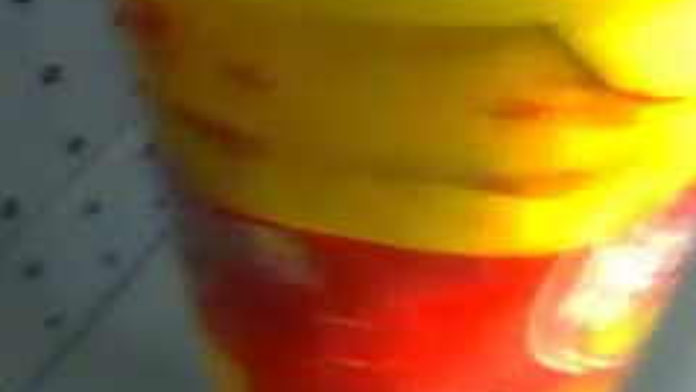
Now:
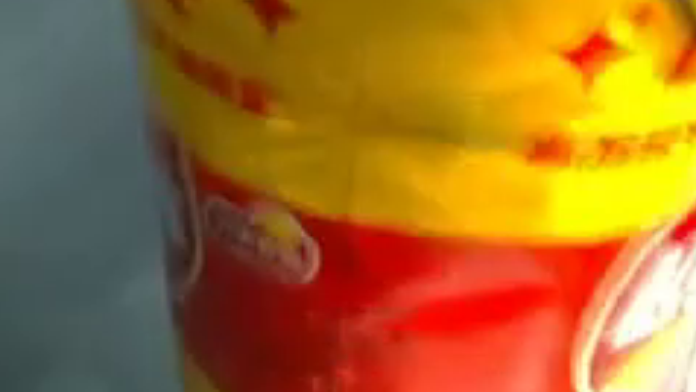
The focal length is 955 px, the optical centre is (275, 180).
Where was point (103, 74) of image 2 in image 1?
hidden
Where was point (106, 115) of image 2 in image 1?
hidden
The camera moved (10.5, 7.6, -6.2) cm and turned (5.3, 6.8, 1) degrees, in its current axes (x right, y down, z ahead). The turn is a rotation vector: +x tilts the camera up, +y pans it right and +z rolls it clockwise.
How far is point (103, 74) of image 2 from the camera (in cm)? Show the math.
In image 1: hidden, so can't triangulate
Estimated depth ≈ 37.3 cm
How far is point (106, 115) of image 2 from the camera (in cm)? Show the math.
In image 1: hidden, so can't triangulate
Estimated depth ≈ 35.3 cm
